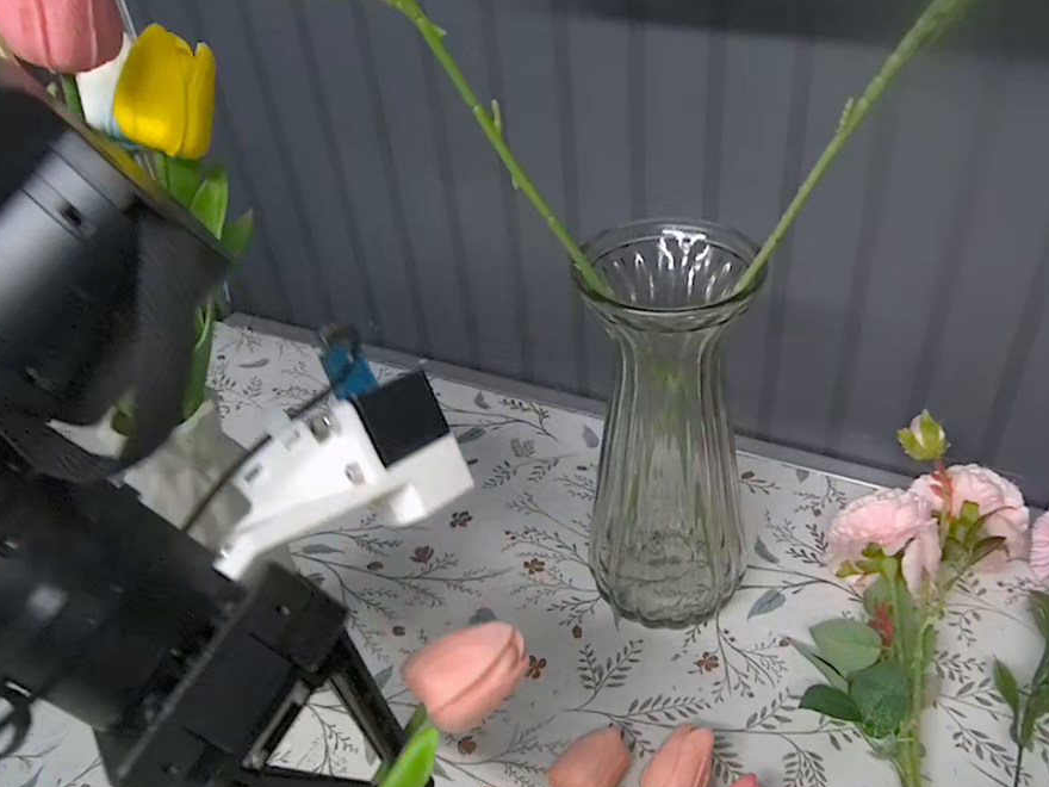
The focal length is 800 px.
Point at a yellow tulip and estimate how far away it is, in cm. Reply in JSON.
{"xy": [167, 84], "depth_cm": 30.6}
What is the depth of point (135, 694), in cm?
21.6
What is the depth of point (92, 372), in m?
0.197
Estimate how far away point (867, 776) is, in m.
0.443
